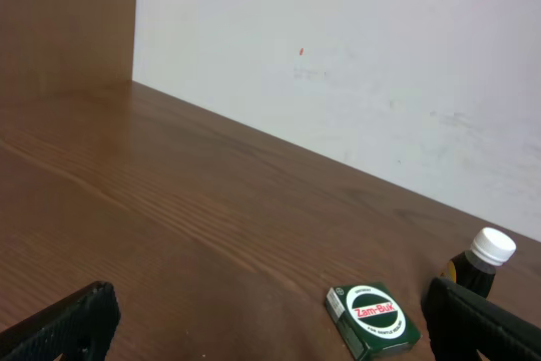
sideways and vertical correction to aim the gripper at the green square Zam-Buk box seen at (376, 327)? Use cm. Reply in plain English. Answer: You point straight at the green square Zam-Buk box seen at (376, 327) after moving 9.7 cm to the right and 16.4 cm down.
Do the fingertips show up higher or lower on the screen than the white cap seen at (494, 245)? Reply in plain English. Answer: In the photo, the fingertips appear lower than the white cap seen at (494, 245).
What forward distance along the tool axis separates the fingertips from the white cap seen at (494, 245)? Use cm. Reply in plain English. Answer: The forward distance from the fingertips along the gripper's axis to the white cap seen at (494, 245) is 15.8 cm.
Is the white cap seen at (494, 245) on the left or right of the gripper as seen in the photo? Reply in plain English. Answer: The white cap seen at (494, 245) lies to the gripper's right.
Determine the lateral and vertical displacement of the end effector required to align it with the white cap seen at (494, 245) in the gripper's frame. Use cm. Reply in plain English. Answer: The alignment correction needed for the white cap seen at (494, 245) in the gripper's frame is 20.1 cm to the right and 10.2 cm down.
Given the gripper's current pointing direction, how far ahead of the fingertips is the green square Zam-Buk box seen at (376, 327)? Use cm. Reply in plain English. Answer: Depth-wise, along the approach, the green square Zam-Buk box seen at (376, 327) lies in front of the fingers by 12.5 cm.
